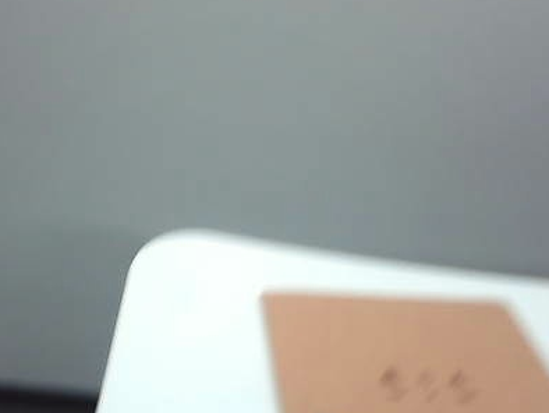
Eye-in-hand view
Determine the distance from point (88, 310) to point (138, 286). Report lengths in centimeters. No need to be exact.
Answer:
roughly 61 centimeters
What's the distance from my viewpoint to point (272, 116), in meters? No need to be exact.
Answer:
roughly 0.80 meters
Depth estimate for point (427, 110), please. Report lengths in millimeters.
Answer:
roughly 798 millimeters
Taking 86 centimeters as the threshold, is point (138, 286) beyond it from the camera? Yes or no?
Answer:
no
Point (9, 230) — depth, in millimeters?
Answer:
roughly 905 millimeters
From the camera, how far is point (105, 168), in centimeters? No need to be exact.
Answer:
roughly 84 centimeters
